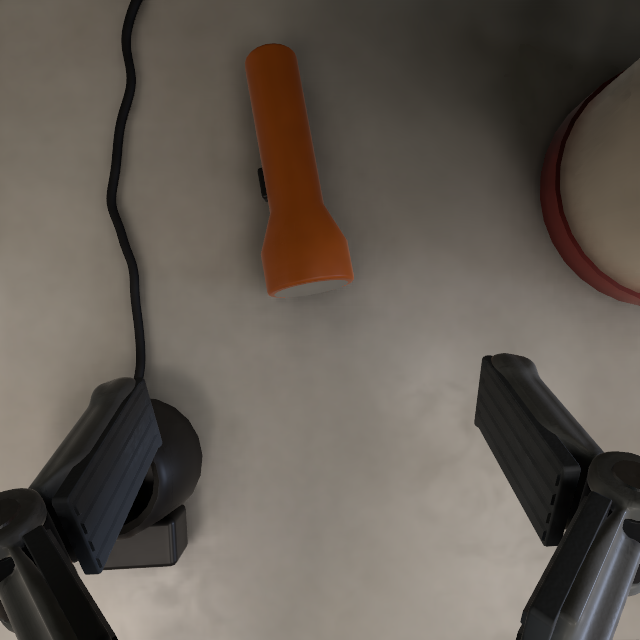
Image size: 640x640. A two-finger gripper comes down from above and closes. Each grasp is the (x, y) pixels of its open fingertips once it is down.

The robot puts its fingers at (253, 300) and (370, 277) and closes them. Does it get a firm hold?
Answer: No

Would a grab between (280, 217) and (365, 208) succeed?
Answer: No

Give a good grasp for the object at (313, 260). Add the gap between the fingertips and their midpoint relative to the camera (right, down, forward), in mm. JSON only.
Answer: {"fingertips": [[244, 185], [334, 169]], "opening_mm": 60, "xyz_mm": [-20, -93, 292]}

